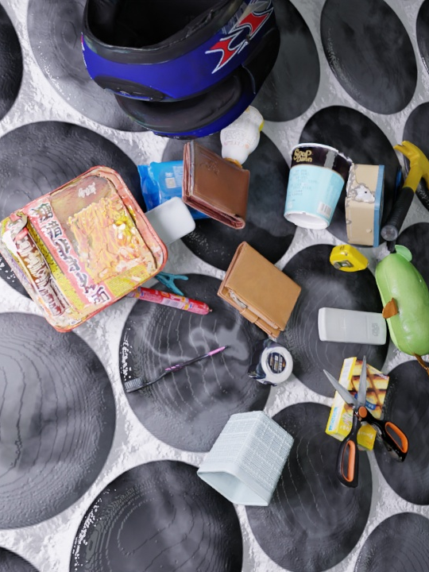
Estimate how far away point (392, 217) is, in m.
1.409
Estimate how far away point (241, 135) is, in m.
1.145
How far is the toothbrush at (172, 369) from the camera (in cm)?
107.1
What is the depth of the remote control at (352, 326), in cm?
128.8
